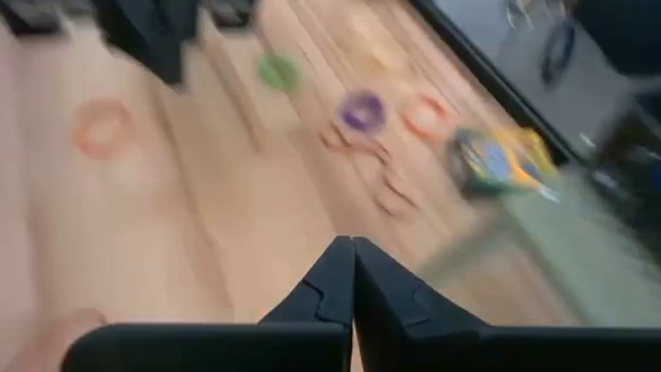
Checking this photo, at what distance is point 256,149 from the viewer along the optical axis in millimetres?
383

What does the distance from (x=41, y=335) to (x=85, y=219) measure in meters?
0.098

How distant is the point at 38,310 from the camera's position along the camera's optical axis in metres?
0.277

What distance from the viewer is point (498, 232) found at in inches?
14.47

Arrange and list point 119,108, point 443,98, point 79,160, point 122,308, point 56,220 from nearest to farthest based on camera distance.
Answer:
point 122,308 → point 56,220 → point 79,160 → point 119,108 → point 443,98

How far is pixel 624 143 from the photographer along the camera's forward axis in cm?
18.3

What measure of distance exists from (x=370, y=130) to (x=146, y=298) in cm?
27.9

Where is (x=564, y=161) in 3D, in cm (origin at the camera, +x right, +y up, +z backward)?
(26.1, 2.7, -41.0)

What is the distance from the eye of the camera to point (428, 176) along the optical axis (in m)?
0.393

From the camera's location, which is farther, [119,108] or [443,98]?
[443,98]

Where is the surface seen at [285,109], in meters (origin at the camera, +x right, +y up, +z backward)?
(-0.051, 0.087, -0.418)

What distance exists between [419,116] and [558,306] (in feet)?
0.793

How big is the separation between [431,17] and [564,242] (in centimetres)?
43.7

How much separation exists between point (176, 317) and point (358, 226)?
0.176 m

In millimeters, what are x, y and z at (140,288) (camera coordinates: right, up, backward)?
(-157, -84, -296)

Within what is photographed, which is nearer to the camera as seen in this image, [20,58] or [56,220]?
[56,220]

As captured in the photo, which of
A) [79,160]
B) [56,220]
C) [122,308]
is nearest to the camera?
[122,308]

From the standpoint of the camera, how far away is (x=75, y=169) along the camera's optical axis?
0.344 m

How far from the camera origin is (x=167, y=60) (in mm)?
252

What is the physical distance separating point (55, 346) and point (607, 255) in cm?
36.9

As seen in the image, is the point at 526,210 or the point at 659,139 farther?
the point at 526,210

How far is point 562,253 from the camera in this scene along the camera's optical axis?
189 millimetres

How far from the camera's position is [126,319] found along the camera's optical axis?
28.2 cm
